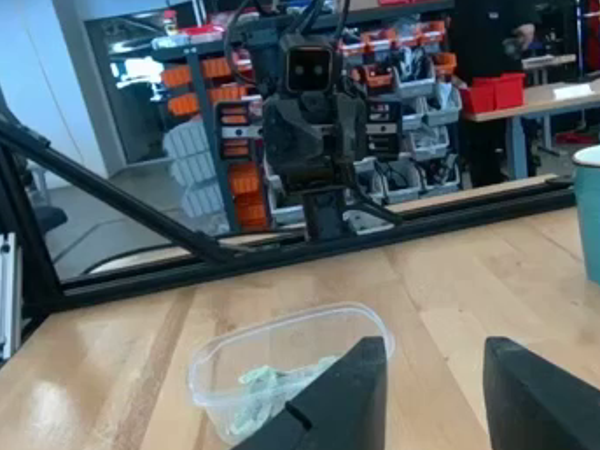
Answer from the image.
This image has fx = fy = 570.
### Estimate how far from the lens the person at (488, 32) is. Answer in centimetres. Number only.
220.9

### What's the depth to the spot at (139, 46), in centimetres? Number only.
471.6

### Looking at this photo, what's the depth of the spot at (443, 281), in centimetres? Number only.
57.5

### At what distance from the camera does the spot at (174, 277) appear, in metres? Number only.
0.717

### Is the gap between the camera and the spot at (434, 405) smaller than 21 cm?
No.

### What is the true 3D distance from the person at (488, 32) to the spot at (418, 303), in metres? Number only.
1.979

